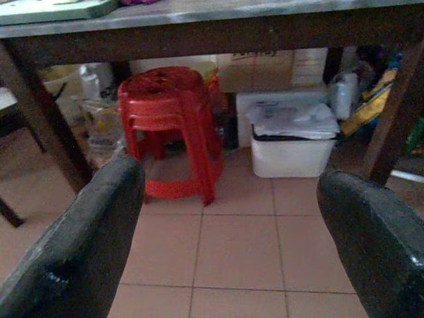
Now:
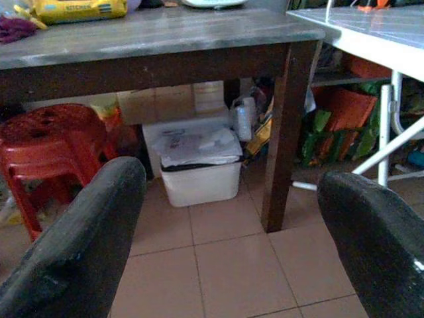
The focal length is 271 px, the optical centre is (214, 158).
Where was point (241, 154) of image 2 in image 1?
[338, 131]
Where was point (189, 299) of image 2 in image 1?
[270, 263]
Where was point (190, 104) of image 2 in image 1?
[288, 76]
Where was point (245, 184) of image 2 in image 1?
[331, 165]
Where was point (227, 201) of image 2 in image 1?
[313, 178]
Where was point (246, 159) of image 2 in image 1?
[340, 138]
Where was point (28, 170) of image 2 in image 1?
[144, 122]
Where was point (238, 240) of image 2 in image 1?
[322, 218]
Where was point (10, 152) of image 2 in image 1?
[132, 104]
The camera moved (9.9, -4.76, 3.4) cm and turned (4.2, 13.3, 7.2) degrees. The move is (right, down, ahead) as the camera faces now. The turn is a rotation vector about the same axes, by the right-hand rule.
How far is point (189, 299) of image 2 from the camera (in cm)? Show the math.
Same point in image 1: (270, 263)
Lens distortion: small
Corrected for the turn = (270, 263) rotated by (-4.2, -13.3, -7.2) degrees = (221, 279)
Disparity in x = 221 − 189 = 32 px
Pixels from centre = 221 − 214 = 7 px
Depth = (focal length × move right − pixels from centre × move ahead) / disparity = (271 × 9.9 − 7 × 3.4) / 32 = (2682.9 − 23.8) / 32 = 2659.1 / 32 = 83.1 cm
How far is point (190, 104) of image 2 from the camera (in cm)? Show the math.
Same point in image 1: (288, 76)
Lens distortion: small
Corrected for the turn = (288, 76) rotated by (-4.2, -13.3, -7.2) degrees = (214, 95)
Disparity in x = 214 − 190 = 24 px
Pixels from centre = 214 − 214 = 0 px
Depth = (focal length × move right − pixels from centre × move ahead) / disparity = (271 × 9.9 − 0 × 3.4) / 24 = (2682.9 − 0) / 24 = 2682.9 / 24 = 111.8 cm
